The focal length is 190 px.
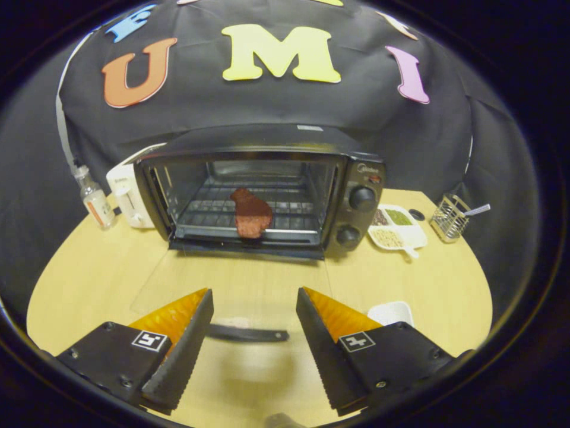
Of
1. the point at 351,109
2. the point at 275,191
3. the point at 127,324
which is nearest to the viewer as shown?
the point at 127,324

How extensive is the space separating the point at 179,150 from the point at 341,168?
0.212 m

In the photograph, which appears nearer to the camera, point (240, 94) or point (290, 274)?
point (290, 274)

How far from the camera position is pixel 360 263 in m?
0.315

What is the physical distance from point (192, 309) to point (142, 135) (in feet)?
2.136

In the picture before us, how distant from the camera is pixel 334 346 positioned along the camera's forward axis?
6.9 centimetres

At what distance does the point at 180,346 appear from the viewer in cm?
5.9

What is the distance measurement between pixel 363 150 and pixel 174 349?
0.951 ft

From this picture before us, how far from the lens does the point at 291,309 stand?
0.766ft

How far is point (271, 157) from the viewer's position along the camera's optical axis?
0.690ft

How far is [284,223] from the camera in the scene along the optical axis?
1.069ft

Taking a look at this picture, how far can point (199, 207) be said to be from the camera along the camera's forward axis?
1.123ft

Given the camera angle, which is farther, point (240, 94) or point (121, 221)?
point (240, 94)

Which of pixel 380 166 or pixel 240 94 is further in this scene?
pixel 240 94

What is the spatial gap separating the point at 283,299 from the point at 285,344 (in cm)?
7.8

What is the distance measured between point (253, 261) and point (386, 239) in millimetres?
267

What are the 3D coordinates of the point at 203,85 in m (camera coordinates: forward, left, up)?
(0.407, 0.224, 0.452)

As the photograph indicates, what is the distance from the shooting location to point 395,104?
46.0 centimetres

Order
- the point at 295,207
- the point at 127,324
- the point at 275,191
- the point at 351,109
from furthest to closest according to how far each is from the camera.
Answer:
the point at 351,109, the point at 275,191, the point at 295,207, the point at 127,324

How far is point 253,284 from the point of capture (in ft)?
0.878

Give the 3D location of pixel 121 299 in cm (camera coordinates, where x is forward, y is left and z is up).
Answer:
(18.9, 25.7, -16.2)

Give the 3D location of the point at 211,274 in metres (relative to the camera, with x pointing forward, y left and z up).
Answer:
(0.274, 0.114, -0.112)

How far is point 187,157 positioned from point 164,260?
0.217 metres
